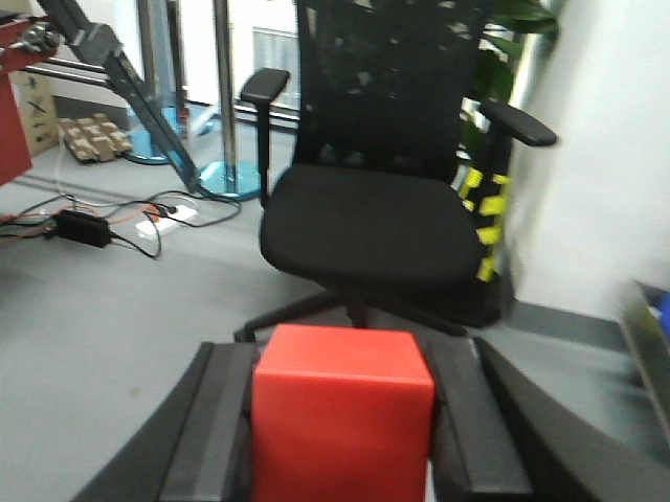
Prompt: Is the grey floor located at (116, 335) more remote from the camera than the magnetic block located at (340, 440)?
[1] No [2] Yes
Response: 2

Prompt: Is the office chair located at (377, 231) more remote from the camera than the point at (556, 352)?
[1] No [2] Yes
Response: 1

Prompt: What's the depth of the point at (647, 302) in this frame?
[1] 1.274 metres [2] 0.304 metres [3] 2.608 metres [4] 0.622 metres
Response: 1

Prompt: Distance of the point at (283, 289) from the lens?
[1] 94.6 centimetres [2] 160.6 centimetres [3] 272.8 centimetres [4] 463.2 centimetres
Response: 2

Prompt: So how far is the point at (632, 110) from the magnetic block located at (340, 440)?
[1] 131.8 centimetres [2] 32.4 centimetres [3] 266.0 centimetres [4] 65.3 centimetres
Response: 1

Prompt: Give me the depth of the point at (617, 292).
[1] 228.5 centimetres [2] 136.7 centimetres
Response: 2

